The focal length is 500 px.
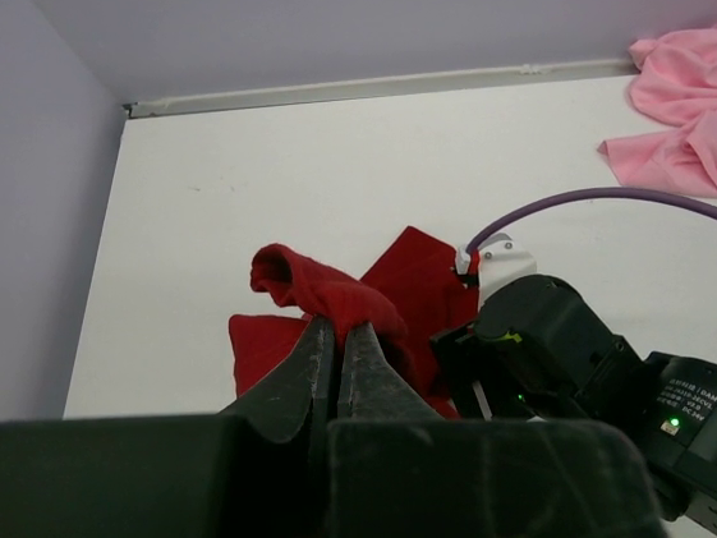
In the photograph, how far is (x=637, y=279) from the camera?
56.0 cm

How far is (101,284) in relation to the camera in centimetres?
64.9

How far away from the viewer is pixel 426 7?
2.058ft

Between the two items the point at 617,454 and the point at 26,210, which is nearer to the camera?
the point at 617,454

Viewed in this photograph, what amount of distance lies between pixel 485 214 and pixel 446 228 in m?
0.051

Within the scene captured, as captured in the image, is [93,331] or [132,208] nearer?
[93,331]

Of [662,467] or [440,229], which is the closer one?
[662,467]

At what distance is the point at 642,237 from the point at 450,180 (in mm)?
236

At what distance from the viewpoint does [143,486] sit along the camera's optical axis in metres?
0.032

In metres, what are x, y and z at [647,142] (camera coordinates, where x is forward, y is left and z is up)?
(0.607, -0.356, 0.156)

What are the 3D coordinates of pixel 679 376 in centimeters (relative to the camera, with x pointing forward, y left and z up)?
(27.2, -17.8, -6.0)

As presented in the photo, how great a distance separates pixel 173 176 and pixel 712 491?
26.68 inches

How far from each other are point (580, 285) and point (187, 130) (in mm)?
575

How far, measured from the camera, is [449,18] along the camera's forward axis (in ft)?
2.103

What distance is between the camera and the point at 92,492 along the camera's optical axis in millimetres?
32

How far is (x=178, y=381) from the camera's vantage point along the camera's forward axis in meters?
0.583

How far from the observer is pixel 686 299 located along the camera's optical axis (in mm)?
543
